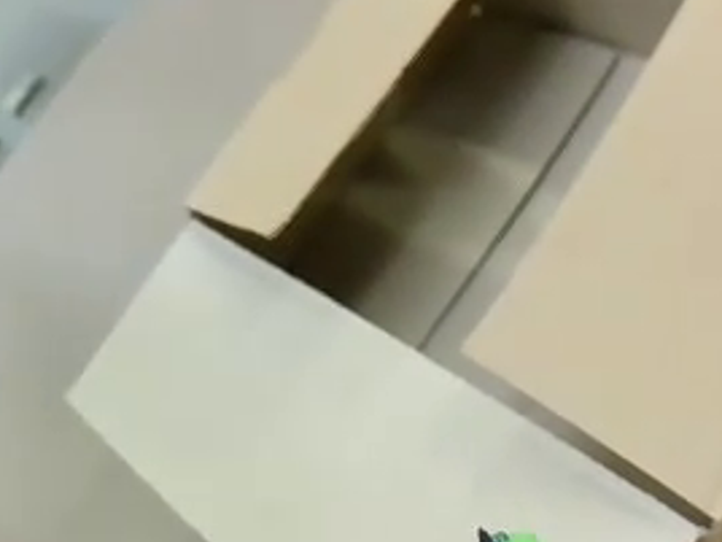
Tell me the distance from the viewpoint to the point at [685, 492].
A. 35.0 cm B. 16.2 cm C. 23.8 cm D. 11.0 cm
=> A. 35.0 cm
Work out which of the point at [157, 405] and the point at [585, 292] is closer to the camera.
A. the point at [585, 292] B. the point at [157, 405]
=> A. the point at [585, 292]
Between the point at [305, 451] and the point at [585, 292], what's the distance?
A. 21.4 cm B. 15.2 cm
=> B. 15.2 cm
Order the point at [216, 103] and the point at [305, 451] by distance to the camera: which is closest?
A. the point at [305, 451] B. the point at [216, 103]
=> A. the point at [305, 451]
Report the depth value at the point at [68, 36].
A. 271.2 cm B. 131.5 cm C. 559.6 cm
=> A. 271.2 cm
